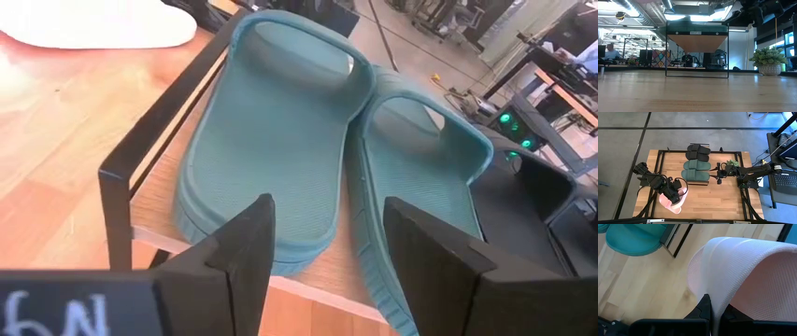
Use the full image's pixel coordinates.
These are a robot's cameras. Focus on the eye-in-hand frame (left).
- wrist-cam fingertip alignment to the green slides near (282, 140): 2.0cm left, 0.5cm up
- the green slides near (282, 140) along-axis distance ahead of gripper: 8.2cm
